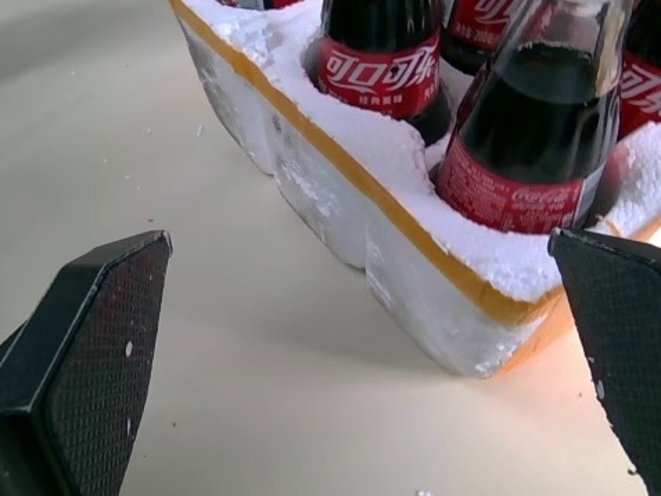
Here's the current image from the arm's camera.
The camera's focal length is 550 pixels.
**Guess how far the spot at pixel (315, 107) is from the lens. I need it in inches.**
8.3

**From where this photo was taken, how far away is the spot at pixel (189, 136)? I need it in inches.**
13.0

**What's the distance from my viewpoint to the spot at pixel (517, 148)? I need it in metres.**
0.160

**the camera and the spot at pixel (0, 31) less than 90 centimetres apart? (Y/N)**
Y

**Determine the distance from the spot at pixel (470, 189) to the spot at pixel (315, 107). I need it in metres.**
0.070

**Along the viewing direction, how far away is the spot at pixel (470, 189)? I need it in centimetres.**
17.8

